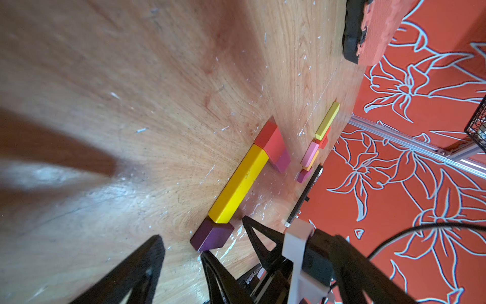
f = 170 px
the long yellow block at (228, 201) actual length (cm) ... 9.0
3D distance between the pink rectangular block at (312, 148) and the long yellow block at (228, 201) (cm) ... 29.5
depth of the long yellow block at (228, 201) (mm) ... 185
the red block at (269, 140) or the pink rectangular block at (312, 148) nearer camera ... red block
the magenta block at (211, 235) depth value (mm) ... 185
